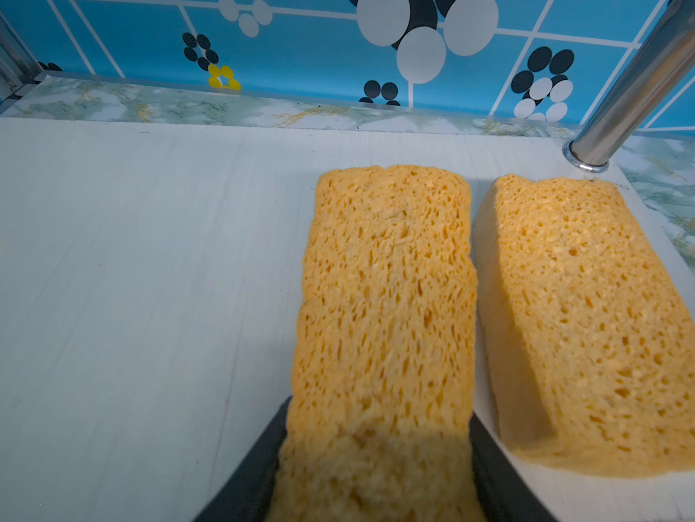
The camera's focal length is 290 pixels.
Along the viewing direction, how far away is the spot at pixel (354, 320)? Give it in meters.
The camera is 0.085m from the spot at pixel (354, 320).
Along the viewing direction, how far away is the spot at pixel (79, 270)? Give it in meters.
The camera is 0.148m from the spot at pixel (79, 270).
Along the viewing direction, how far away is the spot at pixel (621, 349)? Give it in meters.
The camera is 0.094m from the spot at pixel (621, 349).
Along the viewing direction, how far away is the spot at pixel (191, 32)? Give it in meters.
The camera is 0.328m from the spot at pixel (191, 32).
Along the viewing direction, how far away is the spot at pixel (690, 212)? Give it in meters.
The camera is 0.248m from the spot at pixel (690, 212).
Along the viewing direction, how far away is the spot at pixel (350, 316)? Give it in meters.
The camera is 0.085m from the spot at pixel (350, 316).
